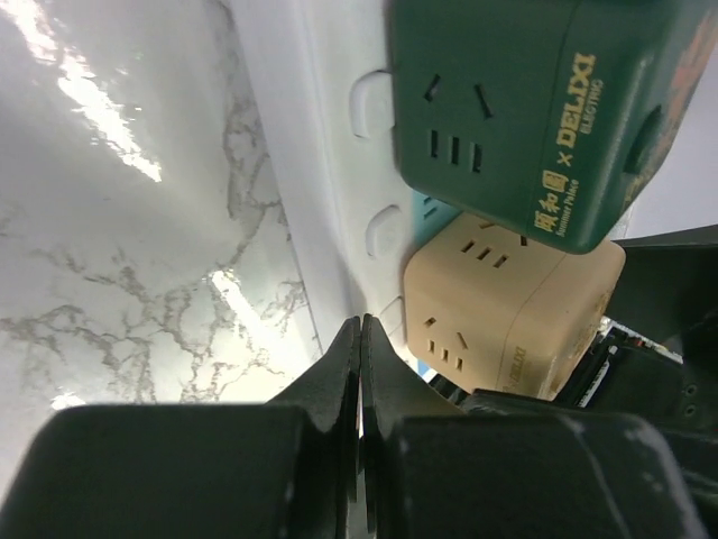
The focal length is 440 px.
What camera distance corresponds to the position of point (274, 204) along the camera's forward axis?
0.144 m

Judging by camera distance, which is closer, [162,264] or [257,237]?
[162,264]

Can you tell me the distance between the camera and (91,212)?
0.342ft

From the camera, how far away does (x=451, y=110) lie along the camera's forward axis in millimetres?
99

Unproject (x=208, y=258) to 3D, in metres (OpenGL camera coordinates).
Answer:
(-0.048, 0.004, -0.134)

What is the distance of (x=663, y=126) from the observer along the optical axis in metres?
0.090

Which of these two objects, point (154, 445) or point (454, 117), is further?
point (454, 117)

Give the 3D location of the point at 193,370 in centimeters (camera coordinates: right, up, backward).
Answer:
(-5.9, -3.4, -14.9)

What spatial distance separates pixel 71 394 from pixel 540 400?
13.7 centimetres

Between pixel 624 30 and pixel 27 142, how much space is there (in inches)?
4.49

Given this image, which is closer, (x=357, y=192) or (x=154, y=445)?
(x=154, y=445)

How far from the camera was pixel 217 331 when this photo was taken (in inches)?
5.90

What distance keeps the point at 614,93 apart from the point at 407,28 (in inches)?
1.77

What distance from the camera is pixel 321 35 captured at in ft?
0.300

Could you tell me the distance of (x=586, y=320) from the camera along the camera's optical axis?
0.469 ft

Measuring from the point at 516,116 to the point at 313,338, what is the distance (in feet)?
0.429

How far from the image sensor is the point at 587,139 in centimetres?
8.3

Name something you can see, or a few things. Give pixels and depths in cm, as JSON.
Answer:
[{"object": "white power strip", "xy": [320, 168], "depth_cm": 11.2}]
